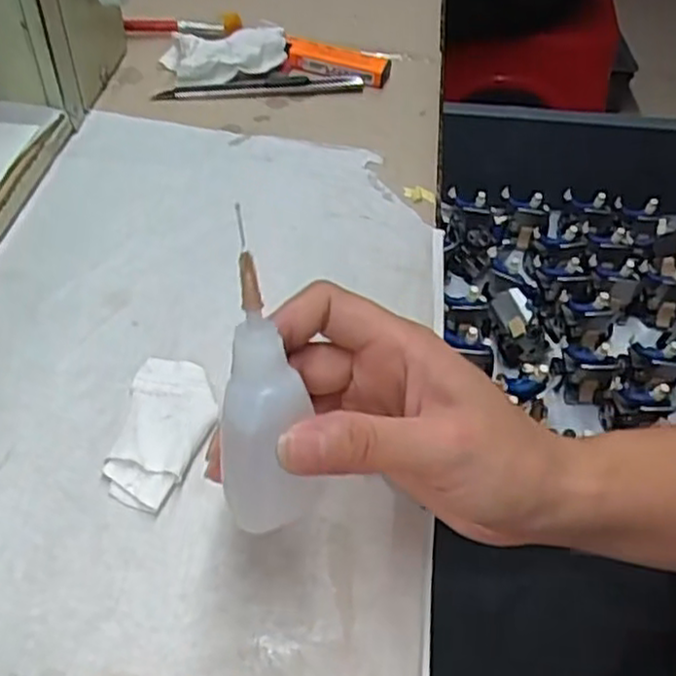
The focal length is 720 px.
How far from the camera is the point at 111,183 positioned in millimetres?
402

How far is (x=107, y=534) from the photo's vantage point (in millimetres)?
270

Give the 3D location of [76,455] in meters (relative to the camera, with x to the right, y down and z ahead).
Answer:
(-0.105, 0.047, 0.290)

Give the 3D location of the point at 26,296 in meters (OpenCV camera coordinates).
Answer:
(-0.149, -0.020, 0.346)

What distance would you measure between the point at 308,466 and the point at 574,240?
1.784 feet

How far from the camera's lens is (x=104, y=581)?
10.16 inches

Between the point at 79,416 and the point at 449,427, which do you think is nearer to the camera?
the point at 449,427

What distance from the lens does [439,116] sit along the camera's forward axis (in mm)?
474

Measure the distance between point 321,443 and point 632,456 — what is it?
4.77 inches

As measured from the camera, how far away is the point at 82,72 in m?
0.432

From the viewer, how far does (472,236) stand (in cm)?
69.9

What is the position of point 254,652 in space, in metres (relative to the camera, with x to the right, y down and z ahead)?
(-0.028, 0.106, 0.244)

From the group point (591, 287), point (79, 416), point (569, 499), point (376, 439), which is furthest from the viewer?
point (591, 287)

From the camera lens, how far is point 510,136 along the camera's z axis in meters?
0.710

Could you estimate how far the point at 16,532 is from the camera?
10.56 inches

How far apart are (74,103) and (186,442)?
0.249m

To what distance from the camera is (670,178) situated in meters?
0.720

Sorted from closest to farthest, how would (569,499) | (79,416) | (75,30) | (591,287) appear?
(569,499), (79,416), (75,30), (591,287)

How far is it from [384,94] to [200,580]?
0.346 meters

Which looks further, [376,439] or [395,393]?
[395,393]

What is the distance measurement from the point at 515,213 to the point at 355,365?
1.712 feet

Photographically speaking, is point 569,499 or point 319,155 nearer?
point 569,499

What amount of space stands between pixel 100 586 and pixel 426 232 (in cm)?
23.4
